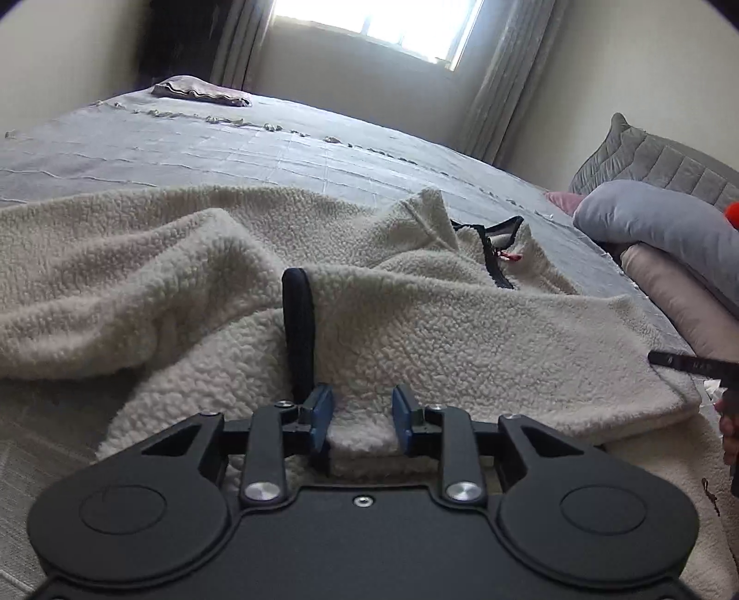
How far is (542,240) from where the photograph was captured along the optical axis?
63.0cm

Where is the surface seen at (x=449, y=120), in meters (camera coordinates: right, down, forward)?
(0.614, -1.343, 2.081)

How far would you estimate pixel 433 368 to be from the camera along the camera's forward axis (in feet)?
0.581

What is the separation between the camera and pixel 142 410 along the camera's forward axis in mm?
98

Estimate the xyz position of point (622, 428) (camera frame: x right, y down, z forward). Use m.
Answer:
(0.184, 0.082, 0.179)

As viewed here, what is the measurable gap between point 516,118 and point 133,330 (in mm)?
2647

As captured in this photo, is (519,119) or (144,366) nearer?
(144,366)

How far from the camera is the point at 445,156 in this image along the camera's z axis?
3.537 feet

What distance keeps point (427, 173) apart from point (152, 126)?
57.6 cm

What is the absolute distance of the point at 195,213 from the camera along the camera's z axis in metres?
0.229

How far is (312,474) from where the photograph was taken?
0.389 feet

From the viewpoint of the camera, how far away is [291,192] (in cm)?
29.6

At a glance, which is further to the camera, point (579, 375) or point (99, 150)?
point (99, 150)

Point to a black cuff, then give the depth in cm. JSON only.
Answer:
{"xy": [299, 334], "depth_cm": 14.9}

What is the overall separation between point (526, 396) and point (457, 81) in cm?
244.8

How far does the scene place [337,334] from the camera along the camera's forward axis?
16.6 cm

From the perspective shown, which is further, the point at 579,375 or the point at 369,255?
the point at 369,255

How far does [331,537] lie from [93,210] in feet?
0.884
